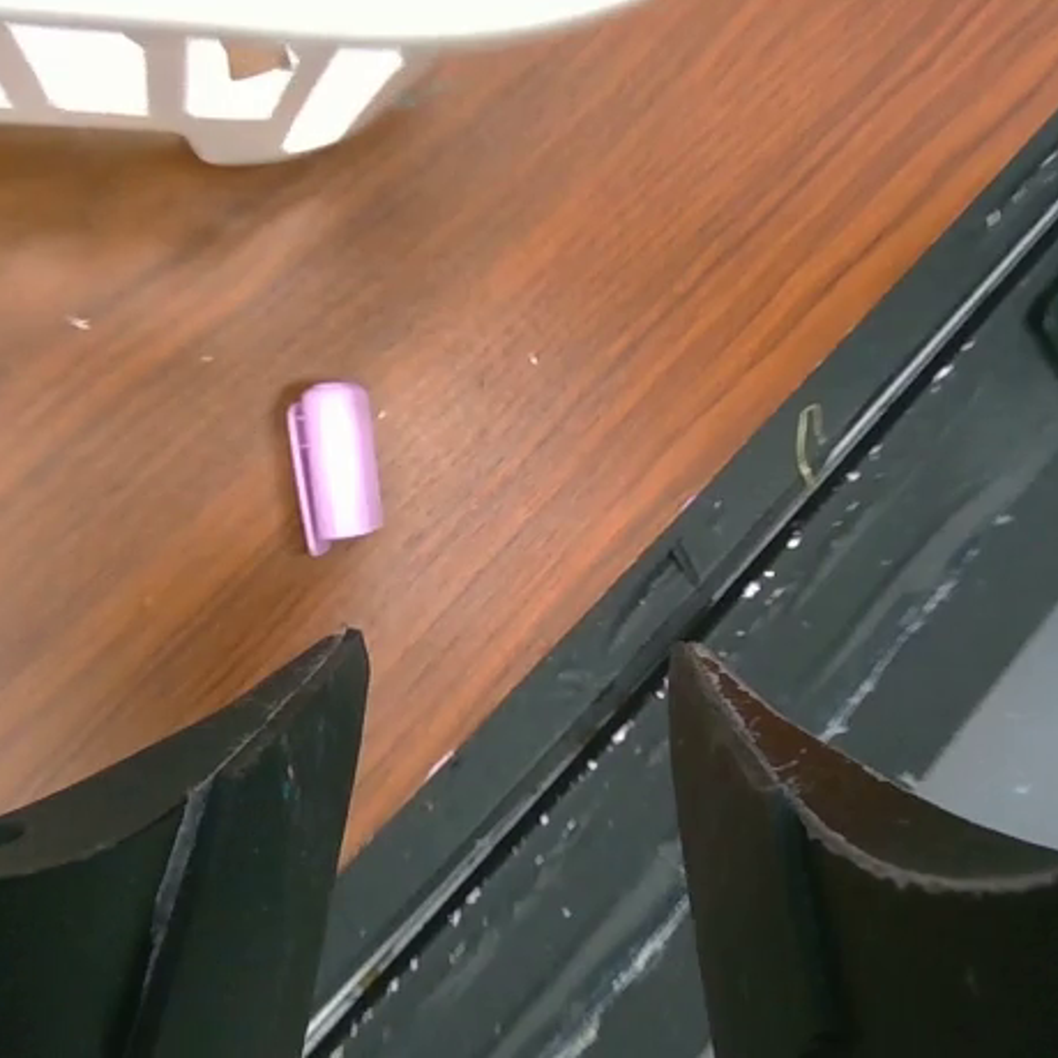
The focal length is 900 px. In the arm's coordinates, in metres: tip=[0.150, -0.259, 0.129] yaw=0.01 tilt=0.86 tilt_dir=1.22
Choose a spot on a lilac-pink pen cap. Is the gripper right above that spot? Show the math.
Lilac-pink pen cap: at (330, 422)
Where the gripper would land: (372, 577)
Gap right in the image ≈ -0.015 m
Gap up in the image ≈ 0.043 m
Image right, in the arm's axes = (cos(yaw), sin(yaw)) = (cos(0.01), sin(0.01)) = (1.000, 0.010)
Image up, in the arm's axes = (-sin(yaw), cos(yaw)) = (-0.010, 1.000)
Move = gap right × image right + gap up × image up = -0.015 × (1.000, 0.010) + 0.043 × (-0.010, 1.000) = (-0.015, 0.043) m
Goal = tip + move = (0.150, -0.259) + (-0.015, 0.043) = (0.135, -0.216) m
Distance to move = √((-0.015)² + 0.043²) = 0.046 m
Lined up (within 0.02 m)? 0.046 ≥ 0.02, so no
